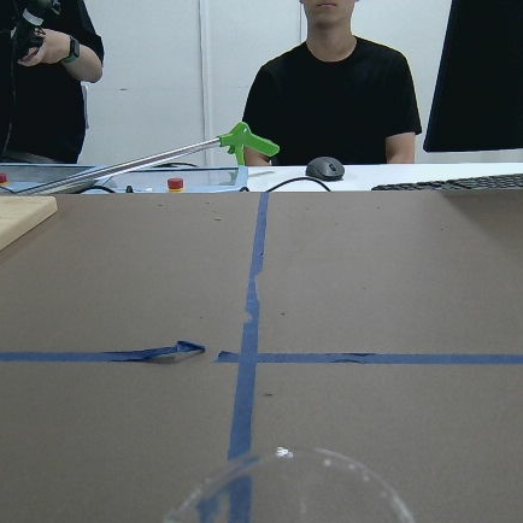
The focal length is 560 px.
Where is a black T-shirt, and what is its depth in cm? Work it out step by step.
Pixel: (319, 109)
Opposite edges: (246, 103), (414, 100)
Span in the image = √((414 − 246)² + (103 − 100)²) = 168 px
Actual span ≈ 48.0 cm
Distance = focal length × actual span ÷ span in the image = 560 × 48.0 ÷ 168 = 160.0 cm
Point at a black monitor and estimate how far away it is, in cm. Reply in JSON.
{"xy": [518, 60], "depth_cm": 69.1}
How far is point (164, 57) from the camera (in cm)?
242.0
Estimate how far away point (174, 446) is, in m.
0.255
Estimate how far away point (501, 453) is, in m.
0.245
